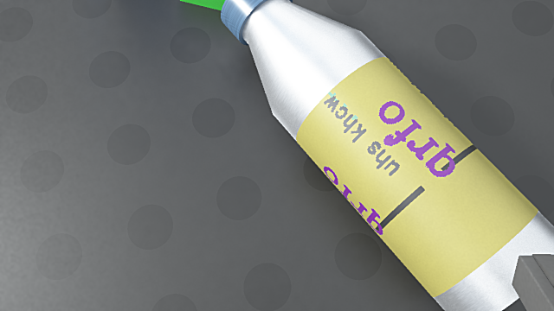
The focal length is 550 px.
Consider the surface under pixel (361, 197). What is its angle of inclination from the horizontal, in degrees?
69°

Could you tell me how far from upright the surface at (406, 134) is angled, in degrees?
90°

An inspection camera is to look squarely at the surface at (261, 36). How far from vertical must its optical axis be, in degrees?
47°

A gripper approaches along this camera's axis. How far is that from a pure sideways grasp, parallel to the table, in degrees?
71°

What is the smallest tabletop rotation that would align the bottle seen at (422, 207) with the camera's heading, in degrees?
34°

